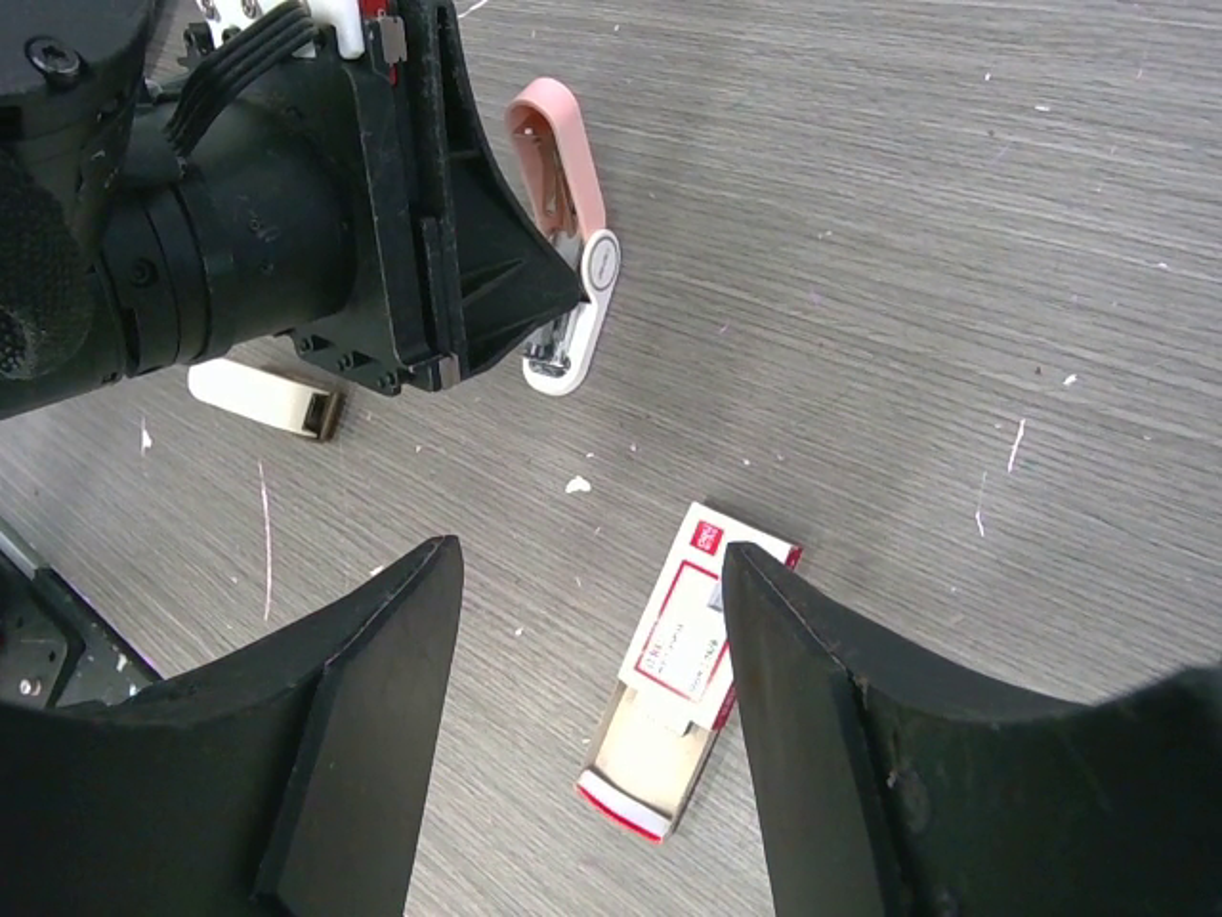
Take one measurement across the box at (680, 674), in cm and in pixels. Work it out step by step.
Physical span: about 11.3 cm
Endpoints: (615, 820), (747, 525)
Apparent span = sqrt((747 - 615)^2 + (820 - 525)^2) = 323 px
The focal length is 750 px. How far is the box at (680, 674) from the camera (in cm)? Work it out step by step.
Distance = focal length * physical span / apparent span = 750 * 11.3 / 323 = 26.2 cm
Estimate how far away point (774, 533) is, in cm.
26.0
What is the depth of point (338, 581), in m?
0.345
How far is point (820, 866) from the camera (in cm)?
8.6
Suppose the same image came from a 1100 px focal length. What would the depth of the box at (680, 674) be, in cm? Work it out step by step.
Distance = focal length * physical span / apparent span = 1100 * 11.3 / 323 = 38.5 cm
